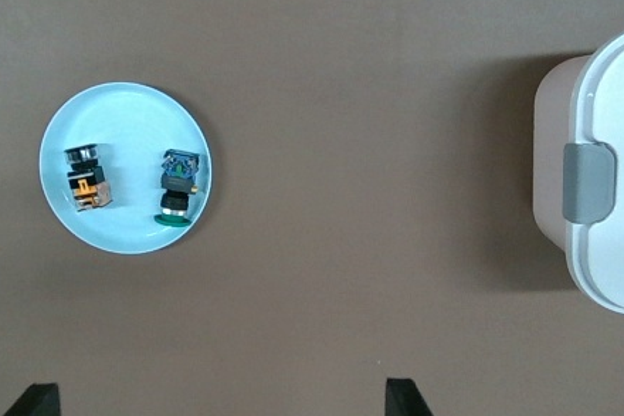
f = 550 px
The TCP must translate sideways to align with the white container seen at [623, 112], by 0.289m right.
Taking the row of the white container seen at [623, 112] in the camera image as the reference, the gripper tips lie below it.
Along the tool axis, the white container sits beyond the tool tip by 0.266m.
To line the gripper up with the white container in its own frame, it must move 0.094m up.
